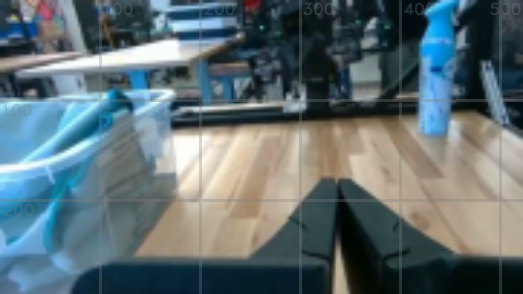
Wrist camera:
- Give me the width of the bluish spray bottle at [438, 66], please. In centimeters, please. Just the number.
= 6.0
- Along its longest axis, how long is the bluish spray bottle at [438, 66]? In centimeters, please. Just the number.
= 23.8
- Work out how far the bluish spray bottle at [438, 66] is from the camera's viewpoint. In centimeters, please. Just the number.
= 56.7
